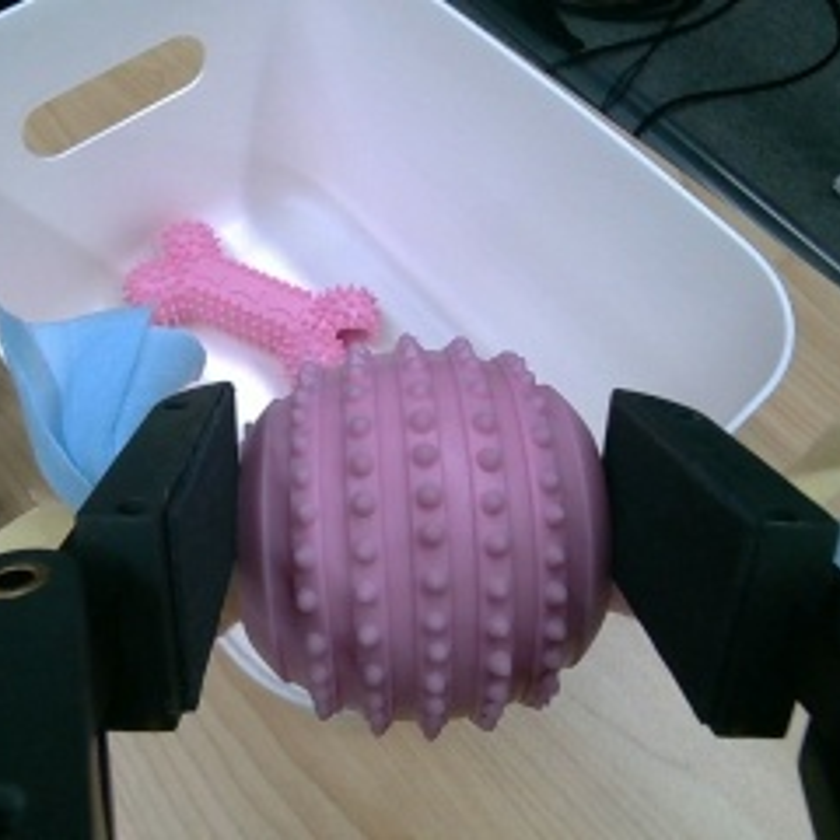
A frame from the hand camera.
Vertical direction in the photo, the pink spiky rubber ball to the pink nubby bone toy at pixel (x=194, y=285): up.
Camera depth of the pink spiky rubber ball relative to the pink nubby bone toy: closer.
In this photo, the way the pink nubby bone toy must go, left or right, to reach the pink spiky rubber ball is right.
